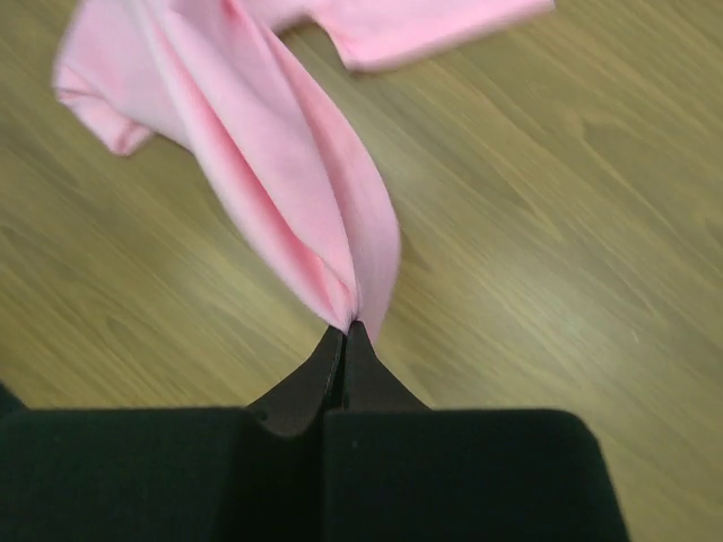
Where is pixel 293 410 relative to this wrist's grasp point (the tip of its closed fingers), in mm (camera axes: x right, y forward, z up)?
(-7, -71, -5)

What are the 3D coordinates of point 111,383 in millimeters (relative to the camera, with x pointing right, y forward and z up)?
(-208, 364, -90)

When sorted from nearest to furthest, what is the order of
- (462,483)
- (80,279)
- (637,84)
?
1. (462,483)
2. (637,84)
3. (80,279)

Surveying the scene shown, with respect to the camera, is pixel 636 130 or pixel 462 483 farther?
pixel 636 130

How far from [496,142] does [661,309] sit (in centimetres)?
16.8

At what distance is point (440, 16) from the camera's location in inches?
12.58

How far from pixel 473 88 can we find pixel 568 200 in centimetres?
10.6

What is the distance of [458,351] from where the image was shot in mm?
333

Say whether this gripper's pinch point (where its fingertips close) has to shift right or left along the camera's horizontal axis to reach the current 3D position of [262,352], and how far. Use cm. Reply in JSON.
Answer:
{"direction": "left", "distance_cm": 7.4}

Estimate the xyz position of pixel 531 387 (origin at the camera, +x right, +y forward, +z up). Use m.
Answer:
(0.124, 0.329, -0.084)

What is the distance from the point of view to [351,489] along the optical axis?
1.24 inches

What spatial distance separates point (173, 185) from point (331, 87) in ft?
0.47

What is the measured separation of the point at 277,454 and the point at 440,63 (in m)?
0.33

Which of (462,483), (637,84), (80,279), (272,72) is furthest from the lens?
(80,279)

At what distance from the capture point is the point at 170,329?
14.00 inches

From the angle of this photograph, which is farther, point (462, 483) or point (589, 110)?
point (589, 110)

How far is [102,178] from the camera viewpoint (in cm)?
35.5

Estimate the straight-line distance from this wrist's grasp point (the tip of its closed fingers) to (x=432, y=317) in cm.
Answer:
19.3

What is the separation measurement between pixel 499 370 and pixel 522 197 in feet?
0.42

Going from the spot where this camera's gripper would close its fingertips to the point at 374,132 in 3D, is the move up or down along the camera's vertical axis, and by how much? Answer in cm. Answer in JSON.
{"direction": "up", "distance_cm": 12.4}

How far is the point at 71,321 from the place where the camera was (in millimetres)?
365

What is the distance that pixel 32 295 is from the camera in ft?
1.21

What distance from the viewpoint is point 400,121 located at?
328mm

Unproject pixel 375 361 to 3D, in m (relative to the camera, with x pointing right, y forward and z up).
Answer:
(0.003, 0.107, -0.021)

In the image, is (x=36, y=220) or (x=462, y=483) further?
(x=36, y=220)

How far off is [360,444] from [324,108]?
0.934ft

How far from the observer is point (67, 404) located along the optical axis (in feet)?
1.21
